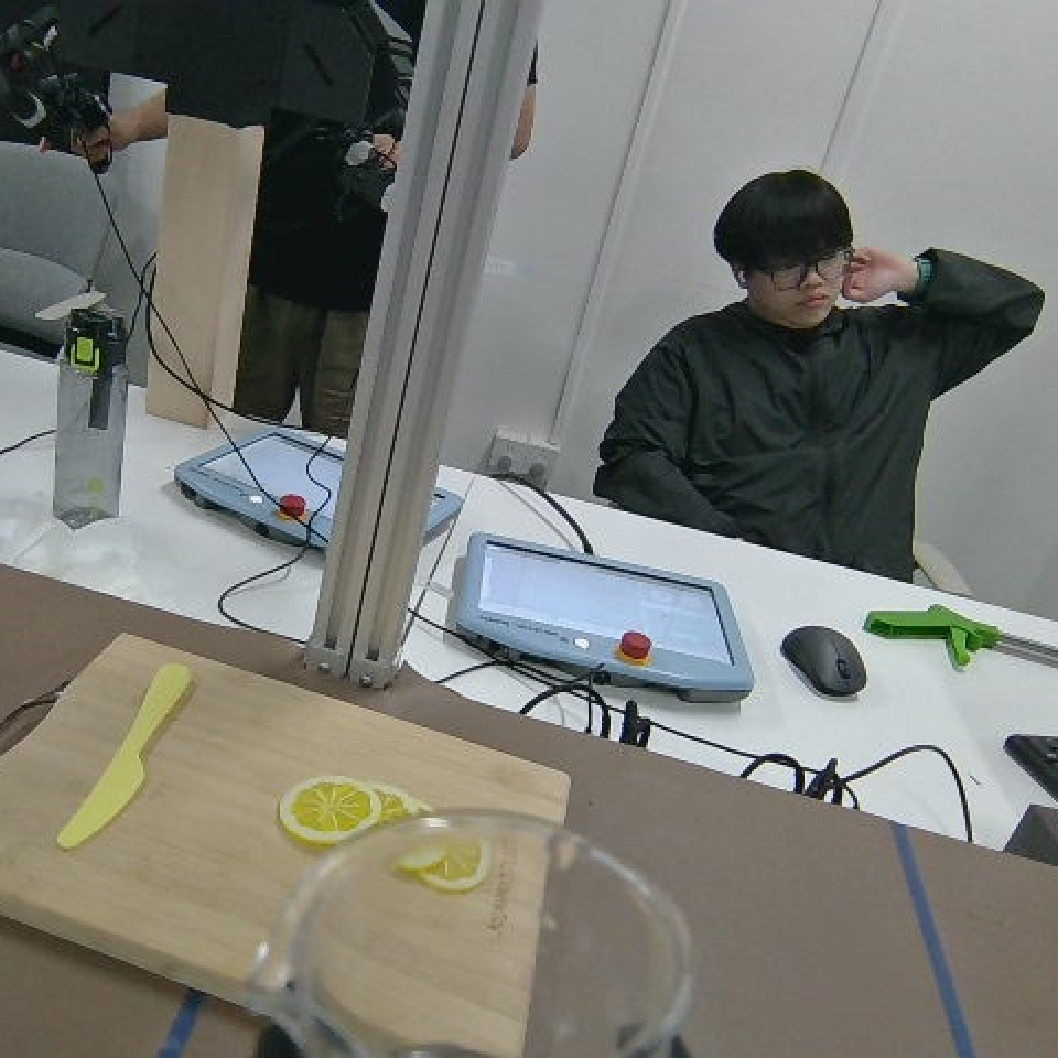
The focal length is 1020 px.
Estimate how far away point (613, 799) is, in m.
0.68
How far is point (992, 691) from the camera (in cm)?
113.1
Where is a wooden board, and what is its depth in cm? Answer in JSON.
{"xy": [179, 891], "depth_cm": 53.3}
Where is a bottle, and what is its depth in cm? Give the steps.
Position in the image: (95, 342)
Opposite edges: (58, 417), (124, 420)
Span in pixels = √((124 − 58)² + (420 − 417)²) = 66 px
Physical span ≈ 6.5 cm
Distance = focal length × physical span ÷ span in pixels = 1020 × 6.5 ÷ 66 = 100.5 cm
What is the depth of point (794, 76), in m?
2.22
